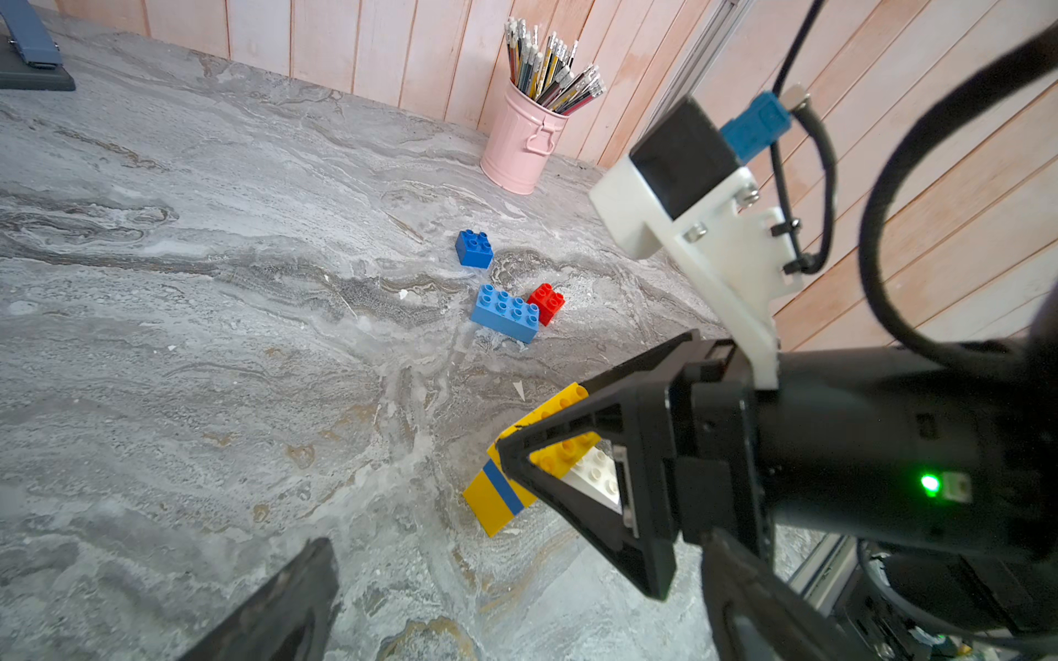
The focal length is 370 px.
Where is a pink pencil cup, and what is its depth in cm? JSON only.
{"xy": [527, 127], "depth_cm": 48.0}
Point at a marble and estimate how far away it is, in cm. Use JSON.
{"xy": [259, 389], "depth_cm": 22.9}
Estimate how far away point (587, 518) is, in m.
0.132
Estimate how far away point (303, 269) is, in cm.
29.9
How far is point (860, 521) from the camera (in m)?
0.099
